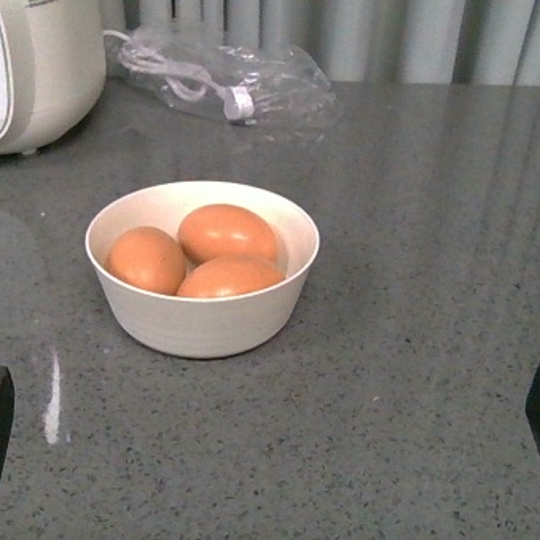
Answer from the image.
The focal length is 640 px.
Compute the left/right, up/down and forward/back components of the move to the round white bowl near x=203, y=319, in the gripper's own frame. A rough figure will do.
0.01 m left, 0.10 m down and 0.15 m forward
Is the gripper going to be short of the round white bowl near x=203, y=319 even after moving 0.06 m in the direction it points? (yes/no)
yes
